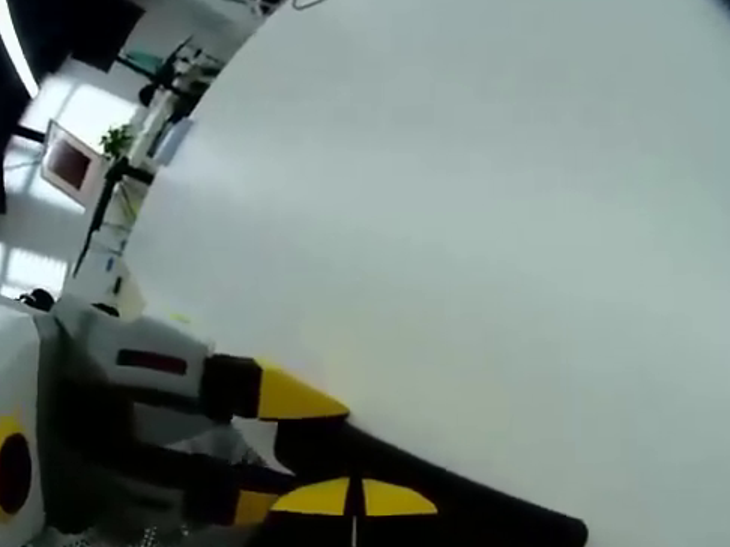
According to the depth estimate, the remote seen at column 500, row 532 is 8 cm from the camera.
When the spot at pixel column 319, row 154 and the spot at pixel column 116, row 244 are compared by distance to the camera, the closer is the spot at pixel column 319, row 154.
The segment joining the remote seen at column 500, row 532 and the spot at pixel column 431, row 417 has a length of 6 cm.
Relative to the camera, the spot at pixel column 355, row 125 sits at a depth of 21 cm.
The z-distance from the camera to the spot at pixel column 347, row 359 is 15 cm.
